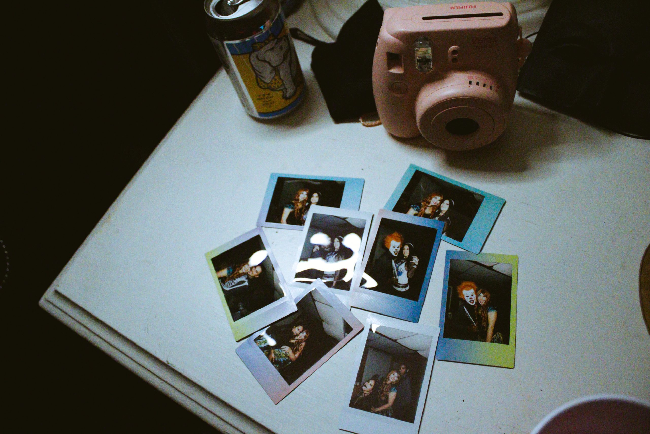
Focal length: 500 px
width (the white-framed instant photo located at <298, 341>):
1.7 in
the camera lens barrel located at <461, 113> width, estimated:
2.7 in
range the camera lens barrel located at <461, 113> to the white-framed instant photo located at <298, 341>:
8.1 in
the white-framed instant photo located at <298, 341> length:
3.3 in
